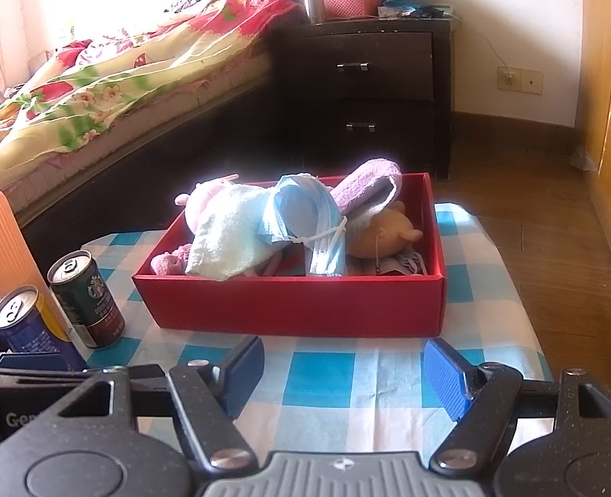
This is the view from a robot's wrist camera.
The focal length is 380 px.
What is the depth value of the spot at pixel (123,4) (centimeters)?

153.3 cm.

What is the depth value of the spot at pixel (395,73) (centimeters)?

96.1 cm.

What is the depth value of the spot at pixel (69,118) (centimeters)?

57.4 cm.

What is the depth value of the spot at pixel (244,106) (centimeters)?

103.8 cm.

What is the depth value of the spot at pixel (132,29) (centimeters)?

124.5 cm.

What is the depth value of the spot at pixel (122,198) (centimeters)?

73.4 cm.

